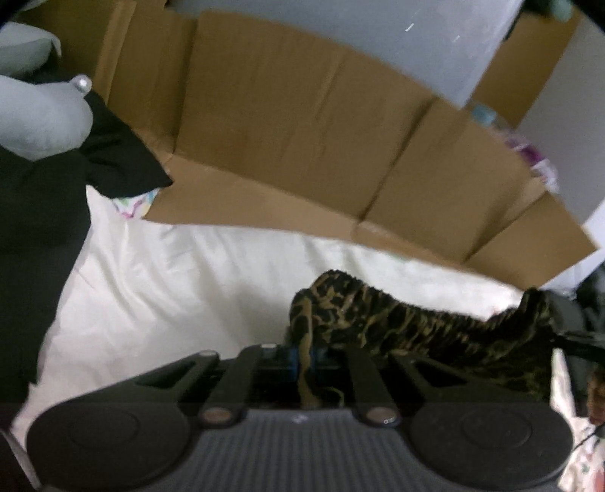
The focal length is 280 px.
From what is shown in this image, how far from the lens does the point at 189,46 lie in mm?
245

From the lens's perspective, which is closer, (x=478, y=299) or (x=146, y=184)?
(x=146, y=184)

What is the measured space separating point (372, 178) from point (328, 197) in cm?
6.9

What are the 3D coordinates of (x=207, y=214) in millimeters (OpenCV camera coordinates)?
(-105, -55, 307)

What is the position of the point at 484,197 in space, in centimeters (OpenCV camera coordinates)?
(27.0, -9.6, 34.4)

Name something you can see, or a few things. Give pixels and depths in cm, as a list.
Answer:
- white bed sheet [159,288]: 20.3 cm
- cardboard wall [303,144]: 34.2 cm

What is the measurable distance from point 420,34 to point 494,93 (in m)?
0.462

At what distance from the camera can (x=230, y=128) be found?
333 millimetres

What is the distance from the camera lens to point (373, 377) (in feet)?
0.256

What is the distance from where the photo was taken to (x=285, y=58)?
26.1cm

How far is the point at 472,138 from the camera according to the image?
29.0 centimetres

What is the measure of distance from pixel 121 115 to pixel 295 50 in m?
0.256

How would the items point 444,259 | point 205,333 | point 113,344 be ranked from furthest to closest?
point 444,259 > point 205,333 > point 113,344

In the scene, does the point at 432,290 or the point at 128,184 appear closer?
the point at 128,184

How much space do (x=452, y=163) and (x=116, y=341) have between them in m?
0.412

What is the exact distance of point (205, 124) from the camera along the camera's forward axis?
1.081 ft

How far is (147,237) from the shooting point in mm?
224

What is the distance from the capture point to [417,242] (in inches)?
16.62
